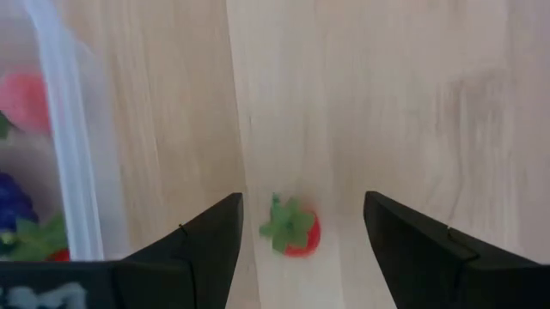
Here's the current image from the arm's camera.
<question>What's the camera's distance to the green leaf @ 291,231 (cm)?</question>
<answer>From the viewpoint of this photo, the green leaf @ 291,231 is 15.3 cm away.</answer>
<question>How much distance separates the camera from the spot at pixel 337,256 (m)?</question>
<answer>Seen from the camera, the spot at pixel 337,256 lies at a depth of 0.154 m.</answer>
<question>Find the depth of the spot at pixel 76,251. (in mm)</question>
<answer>The range from the camera to the spot at pixel 76,251 is 107 mm.</answer>
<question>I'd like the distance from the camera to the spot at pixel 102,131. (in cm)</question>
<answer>The spot at pixel 102,131 is at a depth of 15.5 cm.</answer>
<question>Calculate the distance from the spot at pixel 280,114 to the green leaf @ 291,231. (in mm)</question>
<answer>The actual distance between the spot at pixel 280,114 and the green leaf @ 291,231 is close to 64 mm.</answer>
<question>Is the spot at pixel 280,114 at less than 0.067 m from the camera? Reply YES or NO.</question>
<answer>NO.</answer>
